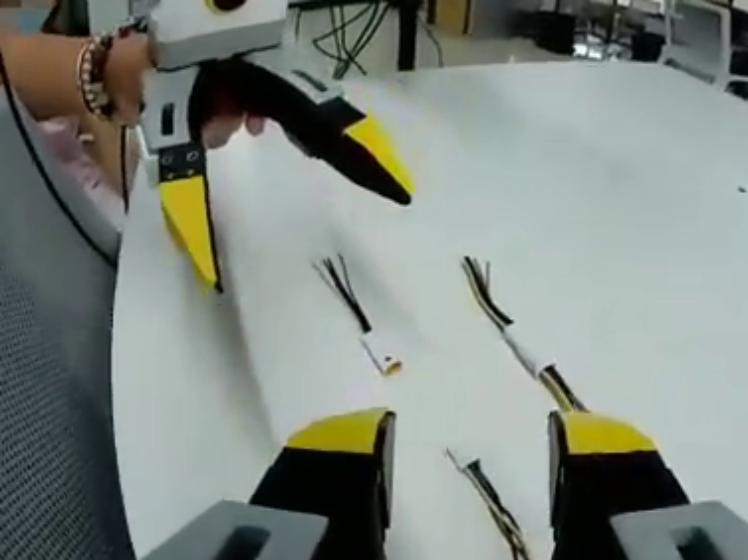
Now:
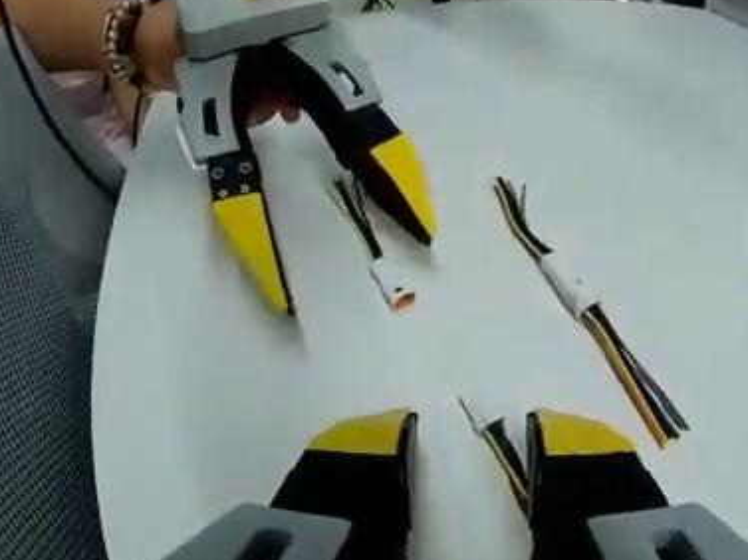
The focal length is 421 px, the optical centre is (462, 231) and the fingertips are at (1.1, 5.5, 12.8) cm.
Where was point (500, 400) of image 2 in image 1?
[477, 447]
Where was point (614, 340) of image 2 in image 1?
[567, 396]
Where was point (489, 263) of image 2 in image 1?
[461, 335]
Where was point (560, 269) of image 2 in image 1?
[521, 337]
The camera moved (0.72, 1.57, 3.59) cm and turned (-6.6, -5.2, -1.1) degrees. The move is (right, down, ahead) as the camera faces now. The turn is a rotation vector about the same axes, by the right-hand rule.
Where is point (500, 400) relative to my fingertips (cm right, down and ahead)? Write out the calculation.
In image 1: (477, 447)
Lens distortion: too large to triangulate
Estimated depth ≈ 14.7 cm
Right of the camera ≈ 1.4 cm
Down from the camera ≈ 6.3 cm
Offset = (right, down, depth) - fingertips = (1.4, 6.3, 14.7) - (1.1, 5.5, 12.8) = (0.3, 0.8, 1.9) cm
Between the fingers? no
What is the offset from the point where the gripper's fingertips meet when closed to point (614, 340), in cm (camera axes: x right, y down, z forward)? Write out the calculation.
In image 1: (567, 396)
Lens distortion: noticeable, but triangulation still works here
Corrected for the turn = (567, 396) rotated by (6.6, 5.2, 1.1) degrees = (601, 348)
Disparity in x = 601 - 614 = -13 px
Pixels from centre = 601 - 462 = 139 px
Depth = (focal length × move right - pixels from centre × move ahead) / disparity = (421 × 0.72 - 139 × 3.59) / (-13) = (303.12 - 499.01) / (-13) = -195.89 / (-13) = 15.1 cm
Right of the camera ≈ 5.9 cm
Down from the camera ≈ 4.2 cm
Offset = (right, down, depth) - fingertips = (5.9, 4.2, 15.1) - (1.1, 5.5, 12.8) = (4.8, -1.3, 2.3) cm
Between the fingers? no
